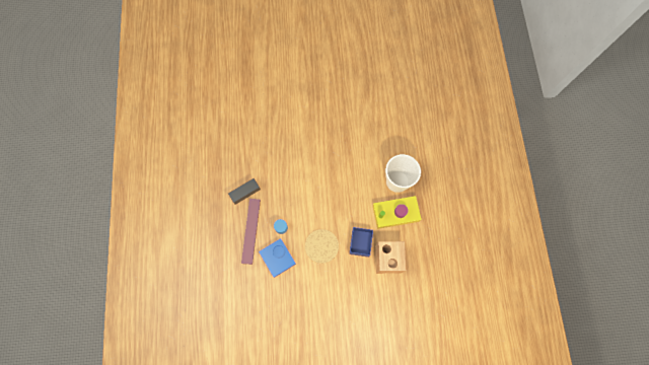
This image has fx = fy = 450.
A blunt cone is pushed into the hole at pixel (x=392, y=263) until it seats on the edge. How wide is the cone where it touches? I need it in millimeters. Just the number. 23
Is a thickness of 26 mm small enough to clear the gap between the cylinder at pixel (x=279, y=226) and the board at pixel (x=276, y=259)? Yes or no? no
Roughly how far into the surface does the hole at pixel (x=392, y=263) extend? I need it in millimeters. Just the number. 27
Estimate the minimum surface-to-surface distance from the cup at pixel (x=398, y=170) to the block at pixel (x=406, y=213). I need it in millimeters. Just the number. 19
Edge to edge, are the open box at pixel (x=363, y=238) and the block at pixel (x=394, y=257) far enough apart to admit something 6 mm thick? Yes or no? yes
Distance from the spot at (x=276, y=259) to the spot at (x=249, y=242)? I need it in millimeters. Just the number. 81
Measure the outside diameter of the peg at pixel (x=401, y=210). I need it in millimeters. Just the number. 31
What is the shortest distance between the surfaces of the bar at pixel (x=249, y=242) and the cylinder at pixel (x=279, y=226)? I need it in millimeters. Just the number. 45
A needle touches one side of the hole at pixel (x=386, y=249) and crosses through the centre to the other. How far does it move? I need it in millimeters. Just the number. 22
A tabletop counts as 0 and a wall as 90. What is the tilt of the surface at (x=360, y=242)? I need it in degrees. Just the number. 0
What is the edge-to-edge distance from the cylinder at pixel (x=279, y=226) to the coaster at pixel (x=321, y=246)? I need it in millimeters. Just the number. 55
